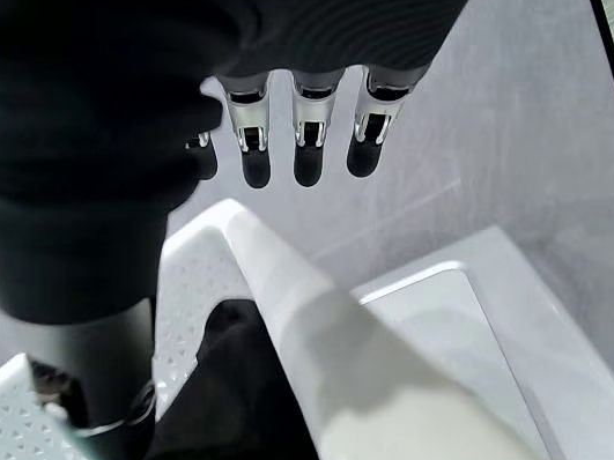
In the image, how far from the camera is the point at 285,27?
66 millimetres

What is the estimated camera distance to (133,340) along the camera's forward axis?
0.064 metres

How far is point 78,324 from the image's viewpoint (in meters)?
0.056

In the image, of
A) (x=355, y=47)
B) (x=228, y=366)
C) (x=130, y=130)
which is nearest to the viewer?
(x=130, y=130)

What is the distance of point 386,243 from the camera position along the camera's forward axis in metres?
0.392

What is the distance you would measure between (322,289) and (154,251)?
2.31 inches

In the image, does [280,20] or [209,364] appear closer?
[280,20]

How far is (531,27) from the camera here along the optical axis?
1.020 ft

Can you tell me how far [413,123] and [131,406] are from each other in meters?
0.334

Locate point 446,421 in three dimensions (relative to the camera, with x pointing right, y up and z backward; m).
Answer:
(0.025, -0.034, -0.065)

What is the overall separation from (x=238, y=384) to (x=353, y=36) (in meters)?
0.089

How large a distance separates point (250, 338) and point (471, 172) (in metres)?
0.303

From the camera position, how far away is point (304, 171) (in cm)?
19.0

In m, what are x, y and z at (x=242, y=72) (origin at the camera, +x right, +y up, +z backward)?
(-0.014, 0.034, -0.081)

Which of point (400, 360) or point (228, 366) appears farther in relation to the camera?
point (228, 366)

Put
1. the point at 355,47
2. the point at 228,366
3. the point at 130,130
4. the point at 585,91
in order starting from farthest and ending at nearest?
the point at 585,91, the point at 228,366, the point at 355,47, the point at 130,130

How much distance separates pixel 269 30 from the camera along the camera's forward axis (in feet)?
0.211

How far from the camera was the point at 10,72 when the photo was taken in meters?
0.039

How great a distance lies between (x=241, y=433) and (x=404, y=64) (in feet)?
0.315

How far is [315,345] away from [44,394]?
0.057 metres

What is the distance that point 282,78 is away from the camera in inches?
13.95

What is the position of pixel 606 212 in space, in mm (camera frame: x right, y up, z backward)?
(259, 14, -344)

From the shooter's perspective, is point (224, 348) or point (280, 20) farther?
point (224, 348)
